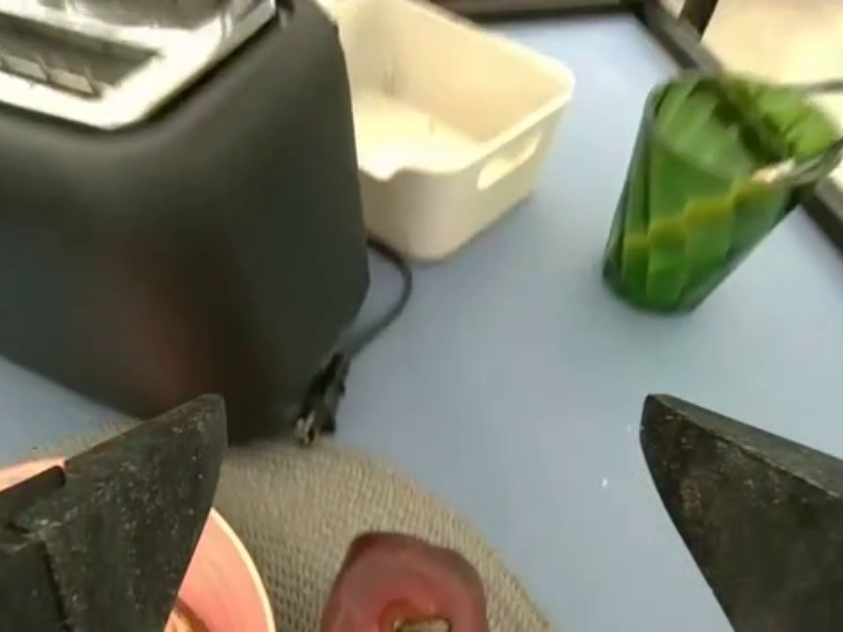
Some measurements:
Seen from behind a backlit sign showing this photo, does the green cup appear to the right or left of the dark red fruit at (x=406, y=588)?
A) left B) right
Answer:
A) left
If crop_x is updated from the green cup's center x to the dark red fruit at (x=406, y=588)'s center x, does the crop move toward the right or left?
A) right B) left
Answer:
B) left
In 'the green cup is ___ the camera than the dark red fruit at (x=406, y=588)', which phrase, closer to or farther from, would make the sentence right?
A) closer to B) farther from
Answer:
B) farther from
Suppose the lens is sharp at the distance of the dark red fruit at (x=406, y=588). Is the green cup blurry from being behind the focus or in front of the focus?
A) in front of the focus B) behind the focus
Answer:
B) behind the focus
